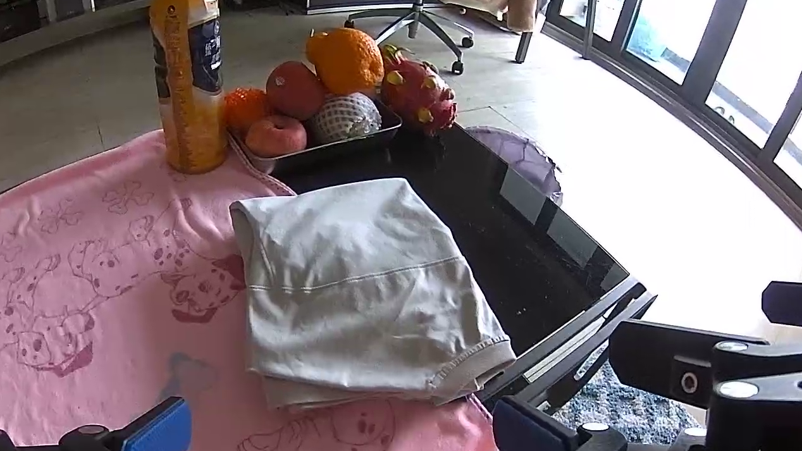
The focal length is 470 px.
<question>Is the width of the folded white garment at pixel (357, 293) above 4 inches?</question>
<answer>Yes</answer>
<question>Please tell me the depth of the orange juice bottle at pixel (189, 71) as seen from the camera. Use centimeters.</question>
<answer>The orange juice bottle at pixel (189, 71) sits about 51.6 centimeters away.</answer>
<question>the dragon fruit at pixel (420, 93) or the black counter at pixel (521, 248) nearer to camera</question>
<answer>The black counter.</answer>
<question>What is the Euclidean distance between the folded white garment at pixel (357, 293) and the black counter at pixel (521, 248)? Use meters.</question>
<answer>Best guess: 0.278 meters.</answer>
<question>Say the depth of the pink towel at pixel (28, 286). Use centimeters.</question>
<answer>Maybe 48.1 centimeters.</answer>
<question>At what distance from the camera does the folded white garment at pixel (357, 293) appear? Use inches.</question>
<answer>The depth is 16.8 inches.</answer>
